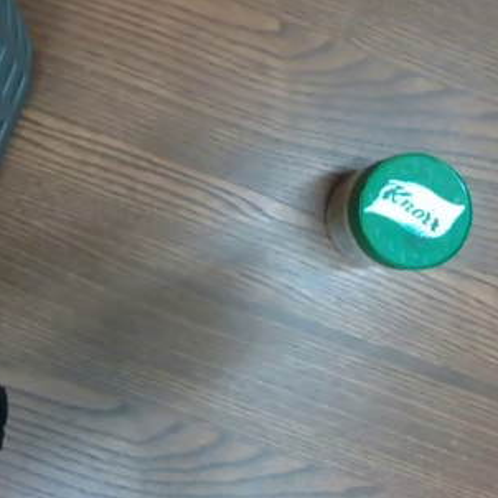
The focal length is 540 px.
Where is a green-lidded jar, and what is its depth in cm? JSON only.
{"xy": [399, 205], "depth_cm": 29.4}
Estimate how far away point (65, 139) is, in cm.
36.4
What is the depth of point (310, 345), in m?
0.37
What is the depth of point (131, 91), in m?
0.37
